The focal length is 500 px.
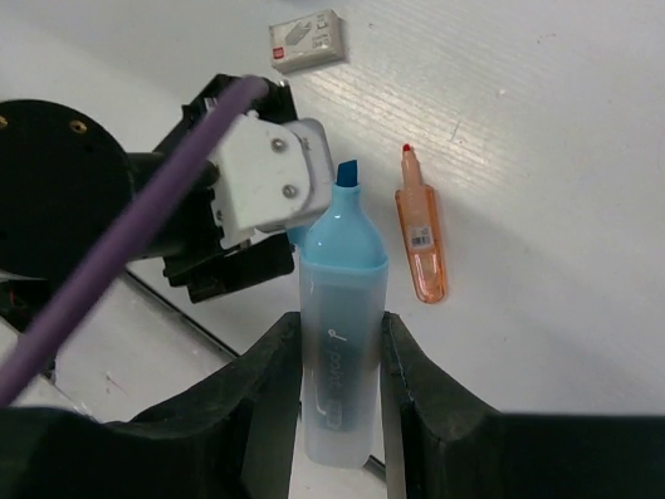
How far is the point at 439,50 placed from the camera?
343mm

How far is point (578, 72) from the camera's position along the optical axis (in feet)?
1.01

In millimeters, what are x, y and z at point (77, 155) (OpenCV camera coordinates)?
(-81, -30, 161)

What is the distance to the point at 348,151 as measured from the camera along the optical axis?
1.226 ft

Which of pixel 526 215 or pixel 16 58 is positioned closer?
pixel 526 215

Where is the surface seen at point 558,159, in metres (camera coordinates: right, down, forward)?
(0.149, -0.060, 0.317)

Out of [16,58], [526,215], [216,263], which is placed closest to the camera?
[216,263]

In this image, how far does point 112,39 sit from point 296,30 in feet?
0.63

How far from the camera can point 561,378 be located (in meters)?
0.32

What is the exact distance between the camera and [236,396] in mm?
85

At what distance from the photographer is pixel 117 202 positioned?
0.17 m

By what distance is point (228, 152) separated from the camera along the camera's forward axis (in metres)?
0.21

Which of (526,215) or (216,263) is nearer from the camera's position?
(216,263)

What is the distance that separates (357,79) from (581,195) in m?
0.18

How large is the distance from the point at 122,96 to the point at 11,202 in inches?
13.48

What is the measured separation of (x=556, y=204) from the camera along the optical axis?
1.046 ft

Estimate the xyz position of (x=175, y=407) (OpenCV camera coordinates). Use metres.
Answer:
(-0.025, 0.025, 0.079)

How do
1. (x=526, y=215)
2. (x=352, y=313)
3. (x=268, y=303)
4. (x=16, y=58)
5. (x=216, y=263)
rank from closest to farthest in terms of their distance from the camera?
(x=352, y=313)
(x=216, y=263)
(x=526, y=215)
(x=268, y=303)
(x=16, y=58)

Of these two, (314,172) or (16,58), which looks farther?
(16,58)

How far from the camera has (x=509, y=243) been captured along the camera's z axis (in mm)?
332

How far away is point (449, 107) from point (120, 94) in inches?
11.74

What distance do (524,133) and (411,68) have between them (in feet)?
0.30

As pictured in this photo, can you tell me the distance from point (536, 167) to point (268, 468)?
0.952ft
